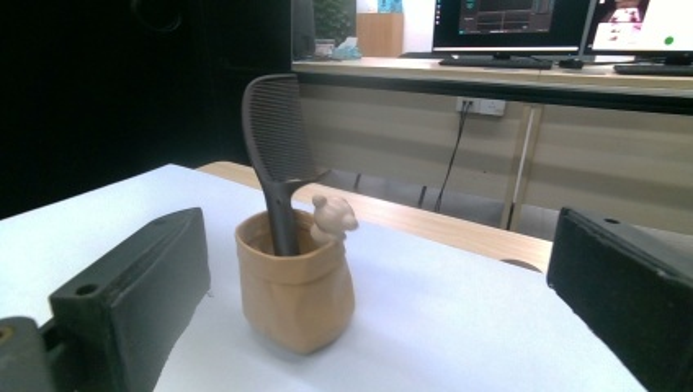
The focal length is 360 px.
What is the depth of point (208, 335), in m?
0.261
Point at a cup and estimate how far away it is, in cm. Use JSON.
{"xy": [296, 281], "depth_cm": 22.3}
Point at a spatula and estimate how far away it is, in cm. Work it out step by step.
Location: (275, 147)
Edges: (255, 172), (311, 156)
Span in the image = sqrt((311 - 255)**2 + (172 - 156)**2) = 58 px
True span ~ 4.9 cm
Distance = focal length * true span / span in the image = 360 * 4.9 / 58 = 30.4 cm
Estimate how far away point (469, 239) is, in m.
0.416
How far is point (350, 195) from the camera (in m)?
0.537
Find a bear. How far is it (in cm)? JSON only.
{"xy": [332, 214], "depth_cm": 23.1}
